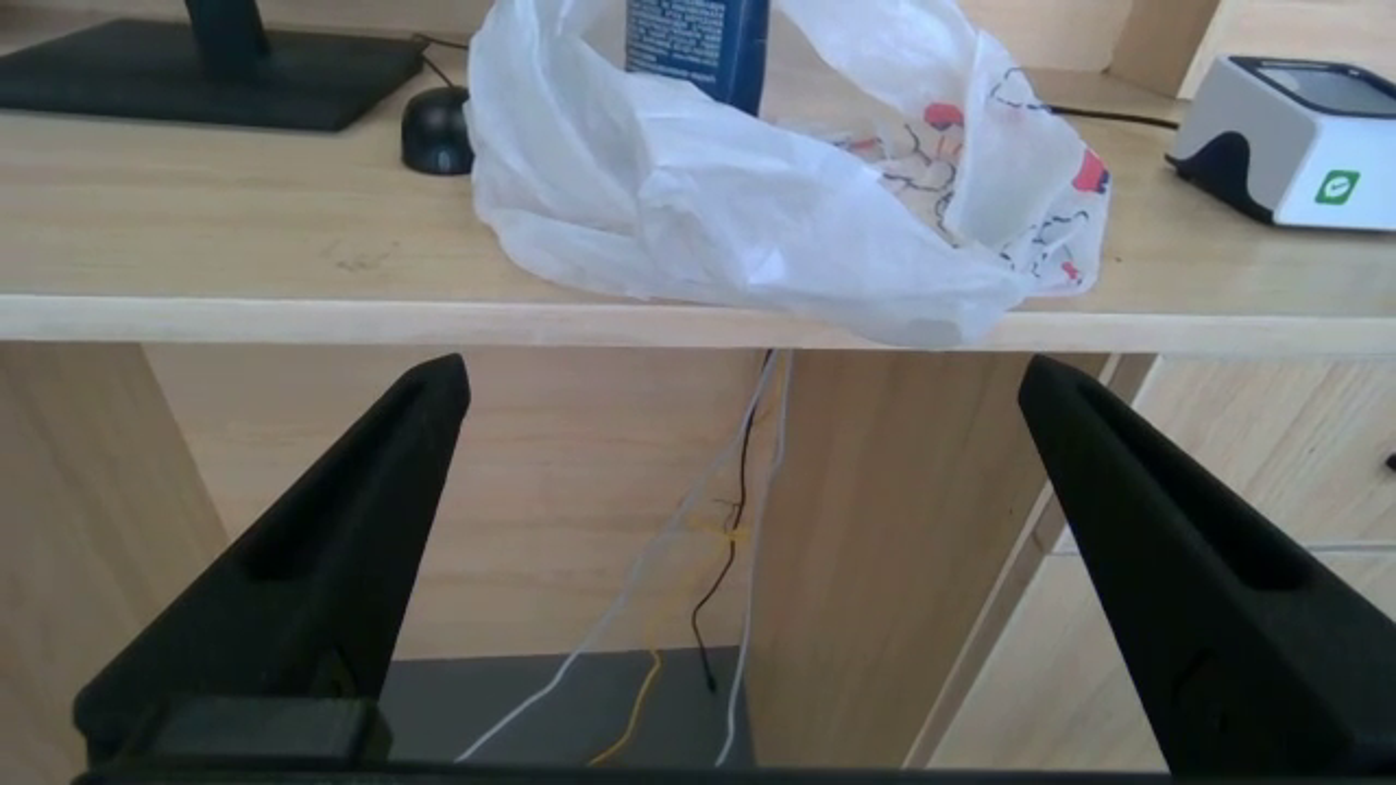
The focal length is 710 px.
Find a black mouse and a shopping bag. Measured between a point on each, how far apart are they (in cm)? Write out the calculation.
Black mouse: pixel (437, 134), depth: about 37.6 cm
Shopping bag: pixel (762, 177), depth: about 18.0 cm
Gap across the image: about 17.4 cm
Depth gap = 37.6 - 18.0 = 19.6 cm
Straight-line distance = sqrt(gap across the image^2 + depth gap^2) = sqrt(17.4^2 + 19.6^2) = 26.2 cm
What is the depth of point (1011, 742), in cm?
52.6
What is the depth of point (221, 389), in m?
0.833
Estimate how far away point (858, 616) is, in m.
0.656
